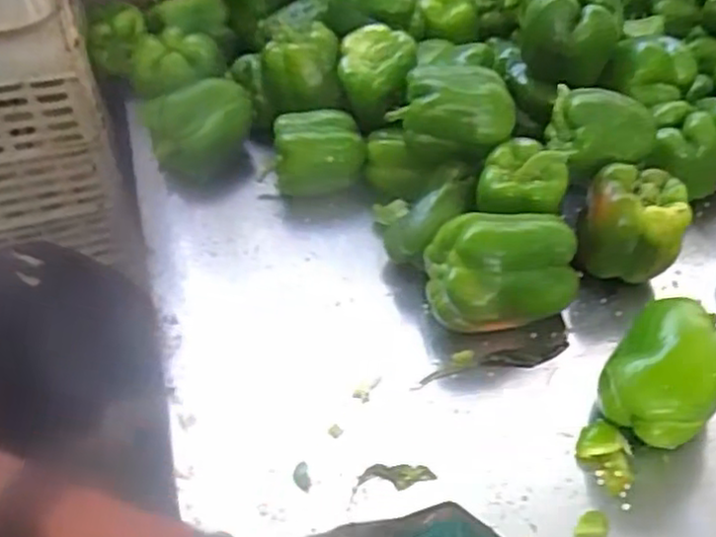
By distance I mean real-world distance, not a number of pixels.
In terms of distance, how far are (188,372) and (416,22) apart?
0.47 metres

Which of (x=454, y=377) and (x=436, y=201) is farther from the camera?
(x=436, y=201)

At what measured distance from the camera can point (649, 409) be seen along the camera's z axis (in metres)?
0.48

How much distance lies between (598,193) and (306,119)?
292mm

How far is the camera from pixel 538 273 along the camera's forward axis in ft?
1.91

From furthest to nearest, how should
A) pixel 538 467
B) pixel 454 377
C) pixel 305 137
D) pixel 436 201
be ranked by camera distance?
pixel 305 137, pixel 436 201, pixel 454 377, pixel 538 467

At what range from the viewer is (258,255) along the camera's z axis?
697 millimetres

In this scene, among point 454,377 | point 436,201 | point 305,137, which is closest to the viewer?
point 454,377

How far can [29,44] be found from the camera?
76.1cm

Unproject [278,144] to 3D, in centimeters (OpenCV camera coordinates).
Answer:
(-7.3, -11.9, 73.5)

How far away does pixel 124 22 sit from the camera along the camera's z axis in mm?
857

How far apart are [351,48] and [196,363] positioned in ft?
1.16

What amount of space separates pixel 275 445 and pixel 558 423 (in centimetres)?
21.6

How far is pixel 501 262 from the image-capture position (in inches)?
22.47

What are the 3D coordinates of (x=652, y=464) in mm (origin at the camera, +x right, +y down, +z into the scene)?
(223, 148, 509)

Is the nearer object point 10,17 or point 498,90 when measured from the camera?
point 498,90

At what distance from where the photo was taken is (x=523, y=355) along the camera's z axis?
591mm

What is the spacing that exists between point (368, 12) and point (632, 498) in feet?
1.91

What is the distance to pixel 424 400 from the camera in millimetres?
565

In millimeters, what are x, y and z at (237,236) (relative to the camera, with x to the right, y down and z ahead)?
(-111, -28, 709)

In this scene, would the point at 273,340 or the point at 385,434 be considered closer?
the point at 385,434

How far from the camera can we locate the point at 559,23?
0.70m

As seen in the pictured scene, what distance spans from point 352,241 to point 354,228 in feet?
0.06
